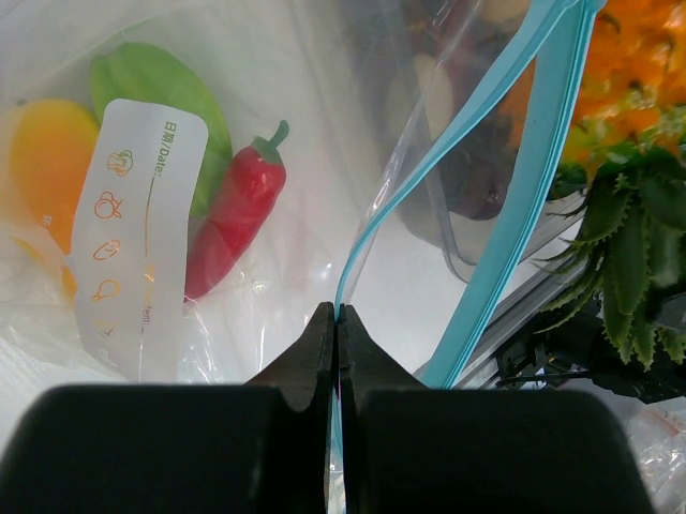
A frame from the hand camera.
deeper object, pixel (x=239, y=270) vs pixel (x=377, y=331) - Pixel (x=377, y=331)
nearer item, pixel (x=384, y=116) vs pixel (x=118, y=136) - Pixel (x=118, y=136)
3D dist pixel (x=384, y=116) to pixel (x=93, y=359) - 0.271 m
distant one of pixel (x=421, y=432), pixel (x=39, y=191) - Pixel (x=39, y=191)
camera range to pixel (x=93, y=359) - 0.256 m
